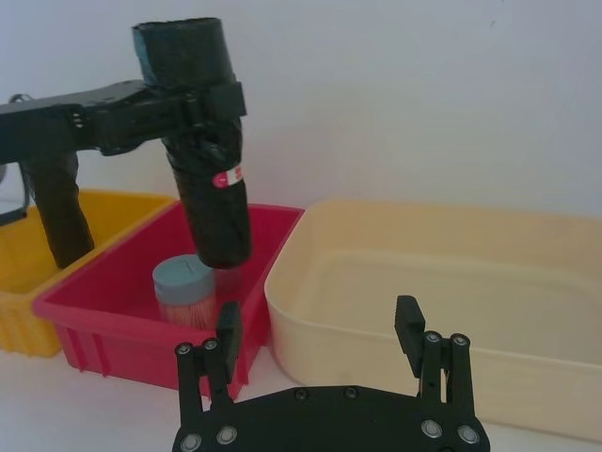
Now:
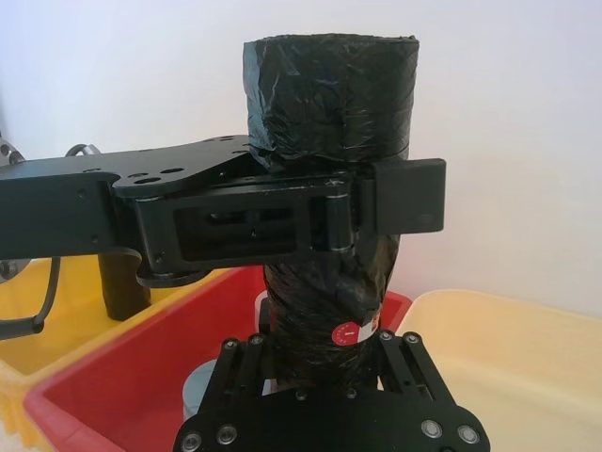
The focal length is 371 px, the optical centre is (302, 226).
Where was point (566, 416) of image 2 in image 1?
[410, 267]
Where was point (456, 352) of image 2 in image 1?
[341, 242]
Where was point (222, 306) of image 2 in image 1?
[160, 240]
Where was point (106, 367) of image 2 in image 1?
[82, 285]
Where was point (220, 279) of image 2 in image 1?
[155, 218]
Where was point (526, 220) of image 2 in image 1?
[375, 142]
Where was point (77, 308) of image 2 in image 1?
[25, 266]
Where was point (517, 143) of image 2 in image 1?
[362, 86]
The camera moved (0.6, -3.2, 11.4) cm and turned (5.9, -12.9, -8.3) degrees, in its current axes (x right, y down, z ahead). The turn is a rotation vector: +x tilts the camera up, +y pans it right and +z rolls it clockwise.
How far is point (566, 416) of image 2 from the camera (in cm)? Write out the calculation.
In image 1: (410, 267)
Lens distortion: small
Corrected for the turn = (410, 267) rotated by (-5.9, 12.9, 8.3) degrees = (501, 336)
Parallax in y = 336 - 416 = -80 px
Pixels from centre = 336 - 226 = 110 px
Depth = (focal length * move down - pixels from centre * move ahead) / parallax = (371 * (-3.2) - 110 * 11.4) / (-80) = (-1187.2 - 1254) / (-80) = -2441.2 / (-80) = 30.5 cm
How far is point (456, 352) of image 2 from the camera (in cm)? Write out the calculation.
In image 1: (341, 242)
Lens distortion: small
Corrected for the turn = (341, 242) rotated by (-5.9, 12.9, 8.3) degrees = (424, 295)
Parallax in y = 295 - 352 = -57 px
Pixels from centre = 295 - 226 = 69 px
Depth = (focal length * move down - pixels from centre * move ahead) / parallax = (371 * (-3.2) - 69 * 11.4) / (-57) = (-1187.2 - 786.6) / (-57) = -1973.8 / (-57) = 34.6 cm
